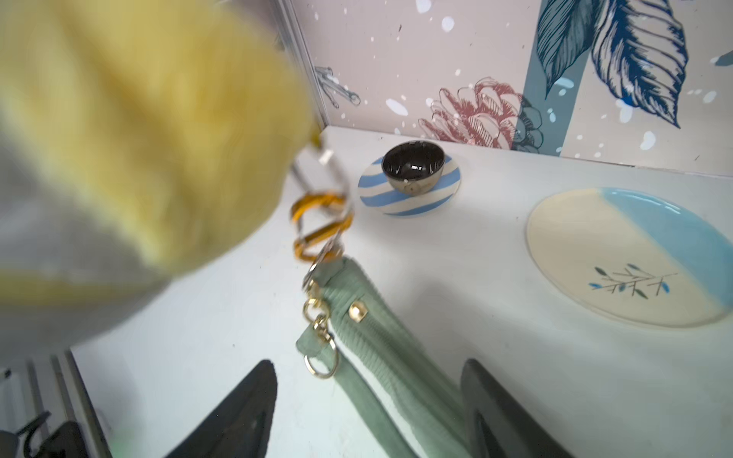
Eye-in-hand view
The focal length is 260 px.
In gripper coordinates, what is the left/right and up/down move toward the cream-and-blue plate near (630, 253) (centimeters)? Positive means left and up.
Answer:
-33, -9
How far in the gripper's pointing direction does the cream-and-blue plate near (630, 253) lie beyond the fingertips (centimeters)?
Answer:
22
